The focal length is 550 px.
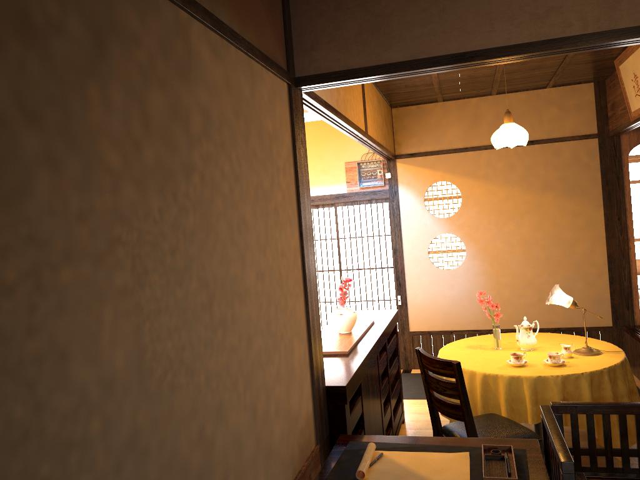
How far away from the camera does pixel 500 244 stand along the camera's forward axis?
20.2 feet

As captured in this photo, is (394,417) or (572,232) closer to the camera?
(394,417)

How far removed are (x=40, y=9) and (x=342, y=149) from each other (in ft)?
18.4

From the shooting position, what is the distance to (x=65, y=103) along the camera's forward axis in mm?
1110

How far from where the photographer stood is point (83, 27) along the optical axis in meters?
1.18

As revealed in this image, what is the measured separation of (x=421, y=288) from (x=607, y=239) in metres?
2.03

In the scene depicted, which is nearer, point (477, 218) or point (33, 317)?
point (33, 317)

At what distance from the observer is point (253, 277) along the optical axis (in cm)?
200

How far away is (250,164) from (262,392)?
0.83m

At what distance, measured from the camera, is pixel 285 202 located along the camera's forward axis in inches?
95.4

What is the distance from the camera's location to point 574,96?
5.92 m

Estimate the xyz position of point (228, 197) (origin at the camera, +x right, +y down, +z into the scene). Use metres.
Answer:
(-0.30, -0.09, 1.84)

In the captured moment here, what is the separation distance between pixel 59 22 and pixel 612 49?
4782 mm

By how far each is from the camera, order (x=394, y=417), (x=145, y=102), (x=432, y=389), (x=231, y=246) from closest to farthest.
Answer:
1. (x=145, y=102)
2. (x=231, y=246)
3. (x=432, y=389)
4. (x=394, y=417)

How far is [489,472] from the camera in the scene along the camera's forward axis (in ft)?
6.91

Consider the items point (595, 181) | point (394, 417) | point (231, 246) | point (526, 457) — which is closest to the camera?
point (231, 246)

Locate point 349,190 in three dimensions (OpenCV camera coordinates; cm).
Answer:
(34, -39, 656)

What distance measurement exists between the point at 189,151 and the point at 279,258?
795 mm

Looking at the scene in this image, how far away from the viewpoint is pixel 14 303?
37.3 inches

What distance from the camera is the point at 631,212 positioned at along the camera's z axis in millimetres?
5804

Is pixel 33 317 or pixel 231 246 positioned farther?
pixel 231 246

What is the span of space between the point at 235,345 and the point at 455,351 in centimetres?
293

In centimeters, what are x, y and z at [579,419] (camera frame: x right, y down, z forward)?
(166, 125, 354)
